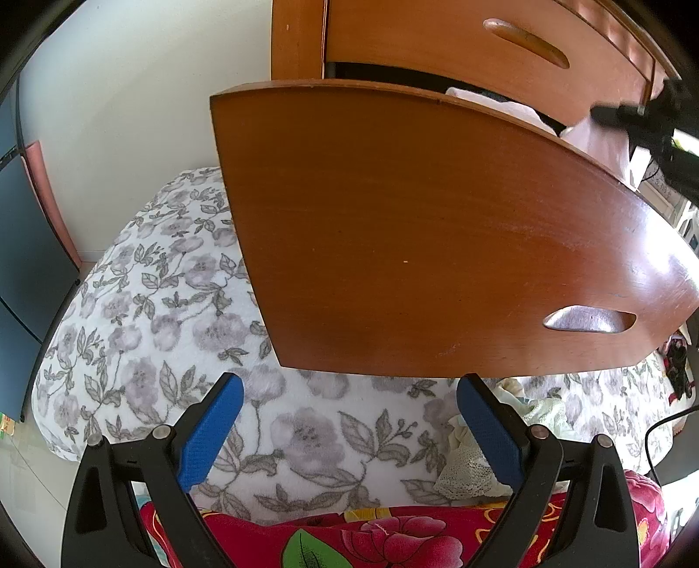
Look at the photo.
Depth reading at the surface at [288, 286]?
(1) 9.8 cm
(2) 5.2 cm
(1)
What's the depth to the surface at [534, 366]?
(1) 4.9 cm
(2) 10.2 cm
(3) 7.1 cm
(4) 14.6 cm
(4)
Work out how far the surface at [493, 292] is from the camera's viewpoint.
(1) 9.2 cm
(2) 44.7 cm
(3) 20.3 cm
(4) 98.2 cm
(1)
